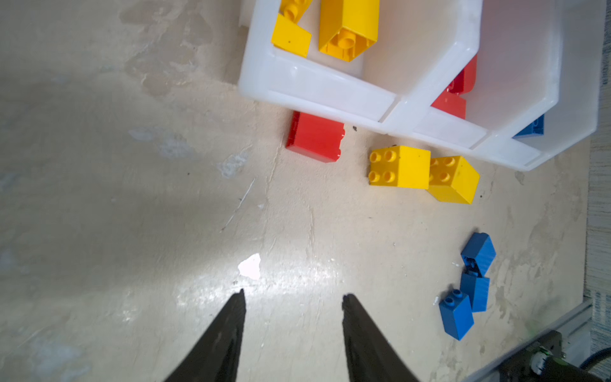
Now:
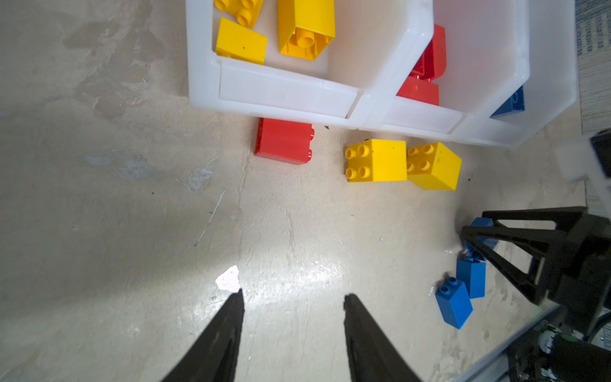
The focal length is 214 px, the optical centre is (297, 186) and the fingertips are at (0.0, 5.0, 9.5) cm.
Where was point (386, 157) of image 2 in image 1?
[412, 165]
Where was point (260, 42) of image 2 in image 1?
[305, 38]
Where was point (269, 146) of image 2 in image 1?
[302, 141]
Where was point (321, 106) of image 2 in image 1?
[358, 107]
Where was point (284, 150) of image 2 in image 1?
[315, 146]
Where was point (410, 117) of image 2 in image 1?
[439, 128]
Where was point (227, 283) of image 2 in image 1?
[249, 269]
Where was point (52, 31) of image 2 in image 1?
[110, 4]
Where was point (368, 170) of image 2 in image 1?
[393, 175]
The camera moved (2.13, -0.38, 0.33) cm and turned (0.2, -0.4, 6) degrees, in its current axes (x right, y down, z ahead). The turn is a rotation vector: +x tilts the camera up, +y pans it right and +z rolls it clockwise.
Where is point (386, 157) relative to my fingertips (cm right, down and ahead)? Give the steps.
In image 1: (412, 165)
Lens distortion: small
With the camera's turn undone = (412, 165) rotated by (-0.2, 0.4, -6) degrees = (411, 154)
Parallax in x = 411 − 386 = 25 px
Pixels from centre = 411 − 297 = 114 px
Depth = (focal length × move right − pixels from centre × move ahead) / parallax = (214 × 2.13 − 114 × 0.33) / 25 = (455.82 − 37.62) / 25 = 418.2 / 25 = 16.7 cm
Right of the camera ≈ 6.9 cm
Down from the camera ≈ -2.1 cm
From the fingertips = (right, down, depth) − fingertips = (6.9, -2.1, 16.7) − (0.0, 5.0, 9.5) = (6.9, -7.1, 7.2) cm
Would the fingertips close on that exact spot? no
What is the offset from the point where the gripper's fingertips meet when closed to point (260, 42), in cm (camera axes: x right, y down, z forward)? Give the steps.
In image 1: (305, 38)
Lens distortion: small
With the camera's turn undone = (305, 38) rotated by (-0.2, 0.4, -6) degrees = (291, 39)
Parallax in x = 291 − 260 = 31 px
Pixels from centre = 291 − 297 = -6 px
Depth = (focal length × move right − pixels from centre × move ahead) / parallax = (214 × 2.13 − (-6) × 0.33) / 31 = (455.82 − (-1.98)) / 31 = 457.8 / 31 = 14.8 cm
Right of the camera ≈ -2.6 cm
Down from the camera ≈ -9.3 cm
From the fingertips = (right, down, depth) − fingertips = (-2.6, -9.3, 14.8) − (0.0, 5.0, 9.5) = (-2.6, -14.3, 5.3) cm
Would the fingertips close on that exact spot? no
